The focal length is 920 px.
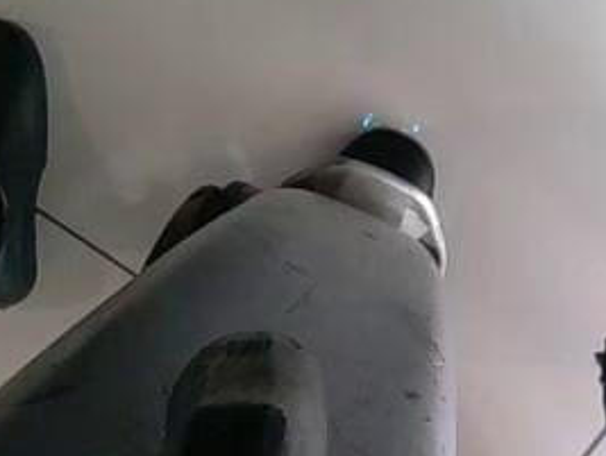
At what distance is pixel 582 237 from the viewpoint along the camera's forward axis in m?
0.606

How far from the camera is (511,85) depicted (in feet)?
1.944

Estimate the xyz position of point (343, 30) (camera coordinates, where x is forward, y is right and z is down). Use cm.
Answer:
(60.4, 2.7, -12.7)

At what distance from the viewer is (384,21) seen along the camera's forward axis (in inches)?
23.55

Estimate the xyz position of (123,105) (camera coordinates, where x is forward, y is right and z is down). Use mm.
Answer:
(654, -125, -85)

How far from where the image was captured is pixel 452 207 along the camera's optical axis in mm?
615

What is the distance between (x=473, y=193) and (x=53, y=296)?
12.39 inches

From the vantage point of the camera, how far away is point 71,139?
66.1 centimetres

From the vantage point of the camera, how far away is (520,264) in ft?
2.021

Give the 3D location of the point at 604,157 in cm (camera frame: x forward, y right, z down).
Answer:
(59.3, 19.6, -4.5)

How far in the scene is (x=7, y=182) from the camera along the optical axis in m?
0.635

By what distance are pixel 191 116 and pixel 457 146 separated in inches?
7.21

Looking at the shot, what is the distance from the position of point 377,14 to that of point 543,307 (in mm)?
224

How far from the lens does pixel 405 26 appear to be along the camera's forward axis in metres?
0.596

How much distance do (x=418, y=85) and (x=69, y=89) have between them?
244 millimetres

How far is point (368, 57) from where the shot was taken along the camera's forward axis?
605 mm
